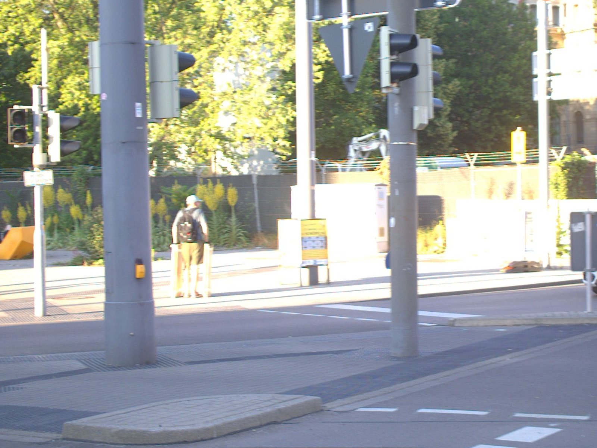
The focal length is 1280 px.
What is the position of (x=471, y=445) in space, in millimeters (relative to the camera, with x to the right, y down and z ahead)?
(1085, 1380, 8026)

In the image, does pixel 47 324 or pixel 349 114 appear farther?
pixel 349 114

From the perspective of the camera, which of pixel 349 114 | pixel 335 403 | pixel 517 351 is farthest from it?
pixel 349 114

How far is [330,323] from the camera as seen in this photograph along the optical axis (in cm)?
1713

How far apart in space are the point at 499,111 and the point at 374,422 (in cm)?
6443

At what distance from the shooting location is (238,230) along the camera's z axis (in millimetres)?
38291

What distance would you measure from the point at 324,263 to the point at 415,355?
11.8 meters

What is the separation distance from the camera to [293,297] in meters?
22.3

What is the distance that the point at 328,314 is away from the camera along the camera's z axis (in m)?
19.1

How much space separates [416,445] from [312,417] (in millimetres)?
1241

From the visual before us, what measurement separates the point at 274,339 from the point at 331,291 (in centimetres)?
800

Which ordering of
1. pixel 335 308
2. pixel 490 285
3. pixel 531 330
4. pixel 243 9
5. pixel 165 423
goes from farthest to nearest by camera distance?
pixel 243 9 > pixel 490 285 > pixel 335 308 > pixel 531 330 > pixel 165 423

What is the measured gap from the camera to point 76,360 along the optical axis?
13674 millimetres

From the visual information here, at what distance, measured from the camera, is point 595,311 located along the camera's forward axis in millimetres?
18111

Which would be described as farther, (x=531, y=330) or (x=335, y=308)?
(x=335, y=308)

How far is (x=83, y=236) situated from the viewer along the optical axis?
4044cm

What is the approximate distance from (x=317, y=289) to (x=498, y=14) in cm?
5481

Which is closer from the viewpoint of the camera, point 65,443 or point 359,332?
point 65,443

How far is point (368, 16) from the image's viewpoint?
13.2 meters

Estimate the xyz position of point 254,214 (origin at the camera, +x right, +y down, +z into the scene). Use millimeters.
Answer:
(-1356, -284, 39506)

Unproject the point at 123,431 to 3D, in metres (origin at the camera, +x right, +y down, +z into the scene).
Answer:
(-1.12, 1.32, 8.25)

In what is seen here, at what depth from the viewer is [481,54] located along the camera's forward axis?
244 feet

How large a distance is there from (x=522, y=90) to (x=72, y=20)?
2739 cm
